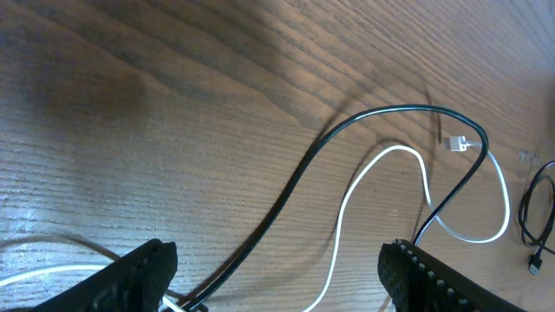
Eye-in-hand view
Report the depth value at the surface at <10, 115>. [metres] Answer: About 0.121 m from the camera.
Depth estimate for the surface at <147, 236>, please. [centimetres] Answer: Maybe 15.6 cm.
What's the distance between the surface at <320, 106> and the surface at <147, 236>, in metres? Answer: Close to 0.141 m.
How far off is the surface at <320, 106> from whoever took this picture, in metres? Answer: Approximately 0.207 m.
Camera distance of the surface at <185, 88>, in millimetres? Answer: I'd say 156 mm.
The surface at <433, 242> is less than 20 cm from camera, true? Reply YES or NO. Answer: NO.
